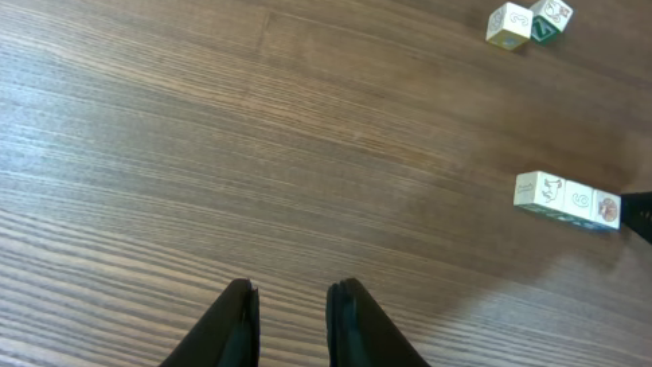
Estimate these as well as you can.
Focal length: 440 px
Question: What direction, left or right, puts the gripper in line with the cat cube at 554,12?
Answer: Right.

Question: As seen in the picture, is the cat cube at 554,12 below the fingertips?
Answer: No.

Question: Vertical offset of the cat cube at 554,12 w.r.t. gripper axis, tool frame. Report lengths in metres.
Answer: Up: 0.004 meters.

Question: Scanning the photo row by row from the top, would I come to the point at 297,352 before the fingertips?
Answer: No.

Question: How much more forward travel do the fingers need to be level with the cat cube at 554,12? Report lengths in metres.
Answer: 0.371 meters.

